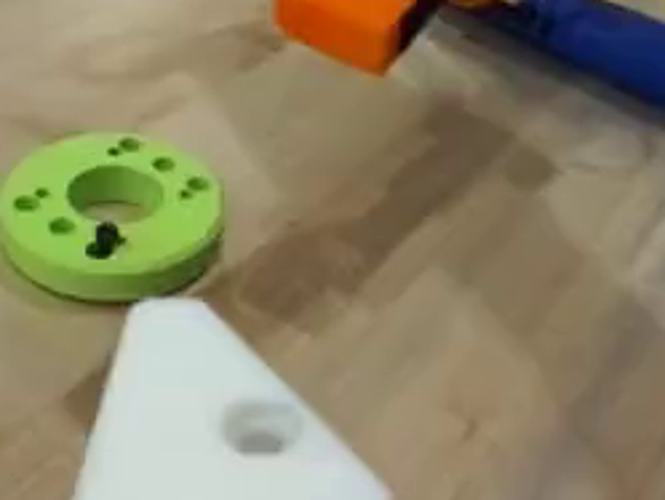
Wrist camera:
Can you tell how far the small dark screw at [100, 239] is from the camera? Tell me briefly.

I'd estimate 14.6 inches.

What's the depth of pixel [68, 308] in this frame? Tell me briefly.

Its depth is about 14.8 inches.

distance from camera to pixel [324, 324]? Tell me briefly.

Pixel [324, 324] sits about 15.4 inches away.

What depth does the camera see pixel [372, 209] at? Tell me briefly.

Close to 17.8 inches.

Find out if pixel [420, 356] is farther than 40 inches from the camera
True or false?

False.

